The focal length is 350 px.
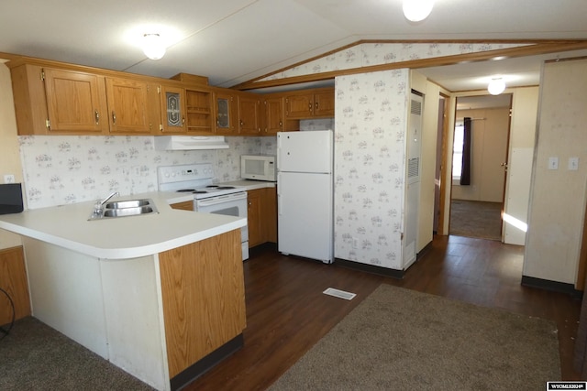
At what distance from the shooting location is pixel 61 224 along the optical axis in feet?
7.97

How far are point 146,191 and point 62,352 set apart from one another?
1916 millimetres

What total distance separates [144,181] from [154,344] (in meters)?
2.38

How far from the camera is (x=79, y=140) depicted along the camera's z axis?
11.1 ft

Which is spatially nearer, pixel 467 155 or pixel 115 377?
pixel 115 377

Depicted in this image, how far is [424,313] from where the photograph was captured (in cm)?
303

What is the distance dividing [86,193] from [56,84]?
1.08 metres

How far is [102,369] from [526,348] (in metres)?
2.95

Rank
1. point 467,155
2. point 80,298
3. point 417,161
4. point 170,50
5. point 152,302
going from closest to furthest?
1. point 152,302
2. point 80,298
3. point 170,50
4. point 417,161
5. point 467,155

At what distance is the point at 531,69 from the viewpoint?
3.79 meters

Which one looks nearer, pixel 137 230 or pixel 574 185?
pixel 137 230

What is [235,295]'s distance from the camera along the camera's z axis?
2.50 metres

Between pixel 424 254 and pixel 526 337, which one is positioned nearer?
pixel 526 337

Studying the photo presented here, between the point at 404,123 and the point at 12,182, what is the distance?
12.0 feet

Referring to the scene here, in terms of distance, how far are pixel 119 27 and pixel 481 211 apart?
7.32 metres

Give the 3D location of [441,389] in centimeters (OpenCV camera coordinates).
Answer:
(89, 117, 209)

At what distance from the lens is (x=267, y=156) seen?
16.9 ft

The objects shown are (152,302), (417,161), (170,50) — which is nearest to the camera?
(152,302)

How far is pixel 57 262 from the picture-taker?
8.73 feet

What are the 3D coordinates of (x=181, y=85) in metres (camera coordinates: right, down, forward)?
(-1.25, -1.22, 3.88)

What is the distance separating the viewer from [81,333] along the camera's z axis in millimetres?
2611

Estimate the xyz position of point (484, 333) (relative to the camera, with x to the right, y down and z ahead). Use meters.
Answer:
(1.48, 1.07, 2.70)

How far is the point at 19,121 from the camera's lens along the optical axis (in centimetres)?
292
